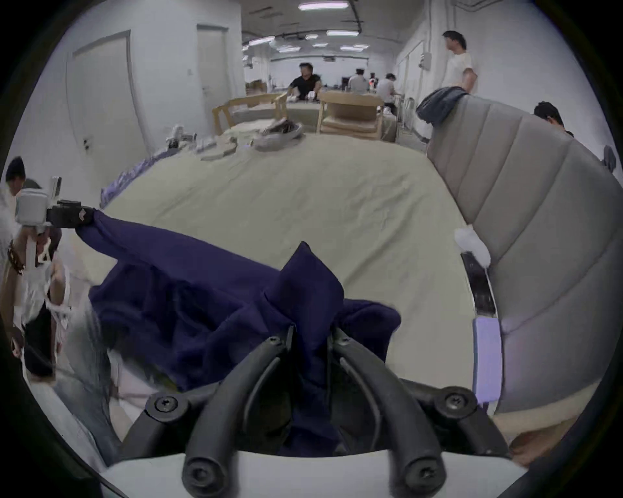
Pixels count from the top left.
Query: What's the distance to the spot at pixel 390,191 from the camera position? Answer in mm. A rough figure will do. Tell me briefly.
Result: 489 mm or so.
Query: What is the distance between the camera and the spot at pixel 240,239? Answer in mm. A rough figure will do. Tell me briefly.
Result: Approximately 364 mm.
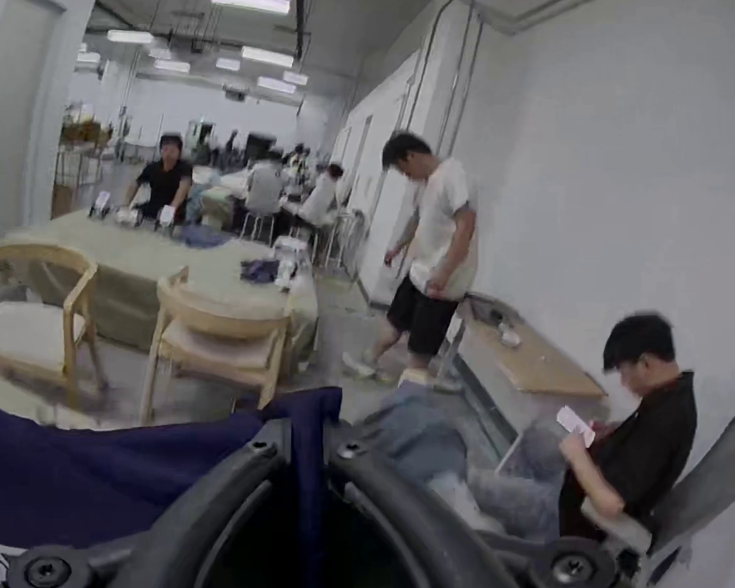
Query: What's the distance to the spot at pixel 494,177 from the camera position? Answer in mm. A rough figure will do. Tell me briefly.
Result: 2992 mm or so.
Query: What is the distance between the camera and the spot at pixel 45,215? Answer in mm. A rough figure will do. Tell me briefly.
Result: Approximately 2665 mm.
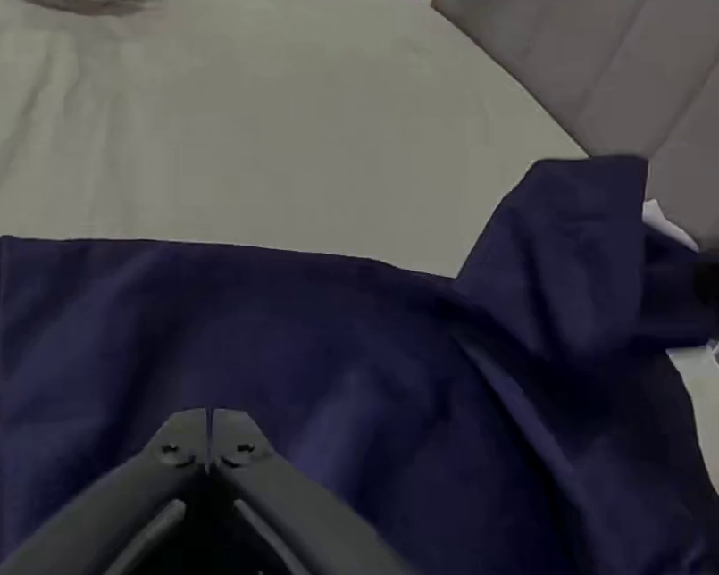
Query: What's the distance to the spot at pixel 297,572 from the camera position? Answer in mm. A rough figure will do. Tell me briefly.
Result: 73 mm or so.
Query: What is the distance between the camera and the spot at pixel 547,19? Answer in mm. A rough figure will do. Tell me briefly.
Result: Approximately 805 mm.
